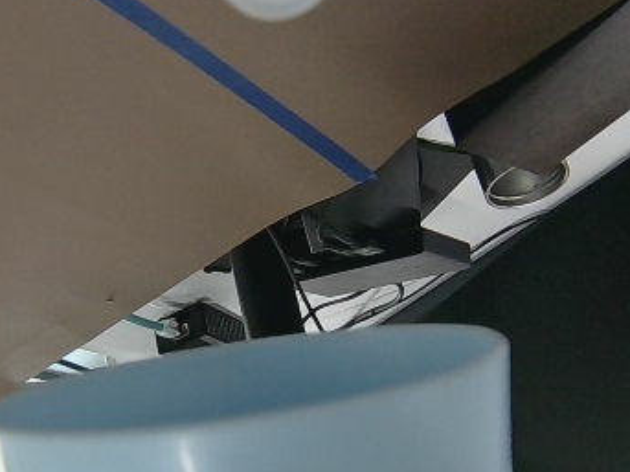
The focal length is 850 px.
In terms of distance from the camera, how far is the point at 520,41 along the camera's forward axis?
0.40 meters

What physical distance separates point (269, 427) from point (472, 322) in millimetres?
434

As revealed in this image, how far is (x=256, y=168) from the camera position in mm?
433

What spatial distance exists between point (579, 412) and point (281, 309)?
0.20m

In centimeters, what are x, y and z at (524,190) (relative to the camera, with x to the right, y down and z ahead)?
(14.2, -3.0, 60.8)

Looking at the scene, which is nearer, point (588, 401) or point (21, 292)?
point (588, 401)

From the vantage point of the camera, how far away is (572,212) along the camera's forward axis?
475mm

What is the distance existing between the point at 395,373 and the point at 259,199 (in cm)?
29.3

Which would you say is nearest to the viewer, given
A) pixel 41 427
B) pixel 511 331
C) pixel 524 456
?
pixel 41 427

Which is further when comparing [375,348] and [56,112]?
[56,112]

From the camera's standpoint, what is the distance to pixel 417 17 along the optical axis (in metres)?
0.37

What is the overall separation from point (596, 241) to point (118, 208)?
248mm

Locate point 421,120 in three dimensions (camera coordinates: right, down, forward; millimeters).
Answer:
(51, -56, 428)

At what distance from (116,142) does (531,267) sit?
24.2cm

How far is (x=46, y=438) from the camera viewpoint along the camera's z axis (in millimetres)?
111

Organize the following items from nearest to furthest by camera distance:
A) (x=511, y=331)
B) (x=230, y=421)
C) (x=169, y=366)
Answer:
(x=230, y=421), (x=169, y=366), (x=511, y=331)

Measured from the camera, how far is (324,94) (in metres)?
0.40

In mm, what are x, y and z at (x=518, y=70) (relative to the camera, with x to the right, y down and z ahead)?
(110, -89, 489)

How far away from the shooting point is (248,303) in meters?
0.57

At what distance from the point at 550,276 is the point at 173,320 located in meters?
0.36

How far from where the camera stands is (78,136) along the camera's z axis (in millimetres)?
387

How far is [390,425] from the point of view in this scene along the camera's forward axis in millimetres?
110
